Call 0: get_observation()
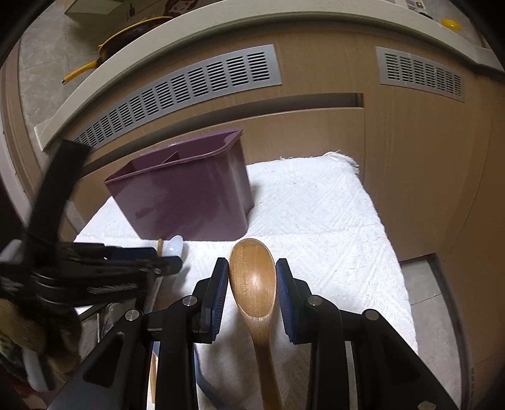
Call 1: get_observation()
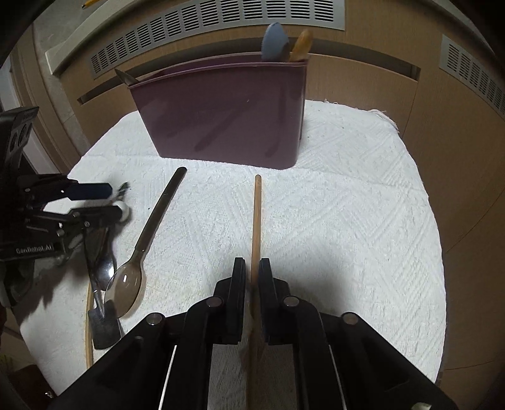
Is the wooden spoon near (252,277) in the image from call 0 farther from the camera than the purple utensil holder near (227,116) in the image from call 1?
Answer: no
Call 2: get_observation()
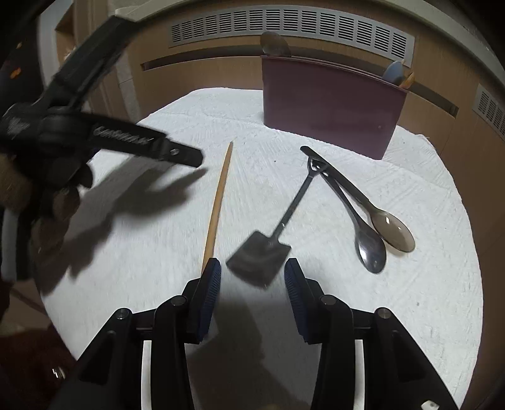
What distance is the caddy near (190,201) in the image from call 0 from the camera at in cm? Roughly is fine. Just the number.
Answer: 19
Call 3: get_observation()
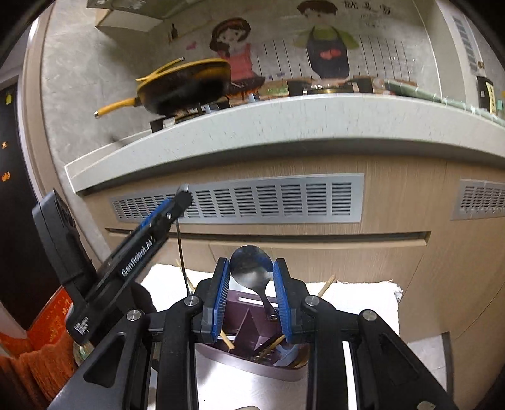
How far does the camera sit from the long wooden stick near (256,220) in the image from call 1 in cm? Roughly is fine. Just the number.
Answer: 15
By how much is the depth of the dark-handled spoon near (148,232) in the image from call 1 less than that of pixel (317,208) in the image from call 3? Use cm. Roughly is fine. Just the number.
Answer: 12
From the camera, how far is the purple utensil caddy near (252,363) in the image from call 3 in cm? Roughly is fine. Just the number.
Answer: 17
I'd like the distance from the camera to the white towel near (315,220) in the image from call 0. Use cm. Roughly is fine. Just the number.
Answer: 21
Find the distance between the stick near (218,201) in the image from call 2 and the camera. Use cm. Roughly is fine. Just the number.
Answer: 16
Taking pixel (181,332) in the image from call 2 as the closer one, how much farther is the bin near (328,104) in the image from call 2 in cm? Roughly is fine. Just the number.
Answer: 13
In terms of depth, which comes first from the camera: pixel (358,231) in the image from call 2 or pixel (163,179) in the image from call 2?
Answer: pixel (358,231) in the image from call 2
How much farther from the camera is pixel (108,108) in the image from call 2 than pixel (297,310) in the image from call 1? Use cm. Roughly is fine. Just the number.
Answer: 36
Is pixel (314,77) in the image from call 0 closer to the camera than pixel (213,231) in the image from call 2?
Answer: no
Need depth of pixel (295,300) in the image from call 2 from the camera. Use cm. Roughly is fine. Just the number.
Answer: 9
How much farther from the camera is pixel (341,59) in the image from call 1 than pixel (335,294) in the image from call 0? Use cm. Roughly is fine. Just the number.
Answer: 8
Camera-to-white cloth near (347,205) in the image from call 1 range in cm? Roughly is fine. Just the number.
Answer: 15
